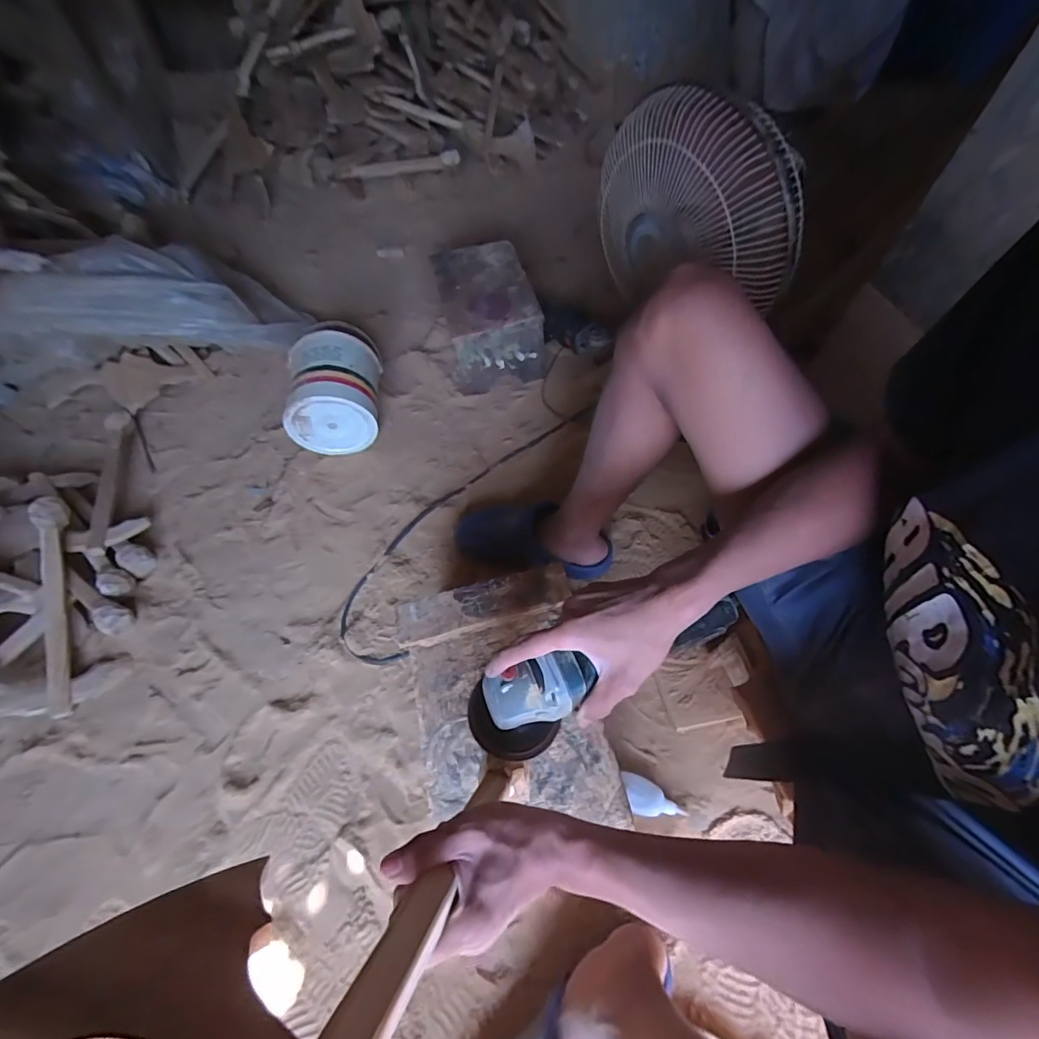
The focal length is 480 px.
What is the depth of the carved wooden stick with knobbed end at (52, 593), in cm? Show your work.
Edge pixels: (47, 495), (67, 714)
Actual span ≈ 37.7 cm
Apparent span = sqrt((67 - 47)^2 + (714 - 495)^2) = 220 px
Depth = focal length * actual span / apparent span = 480 * 37.7 / 220 = 82.3 cm
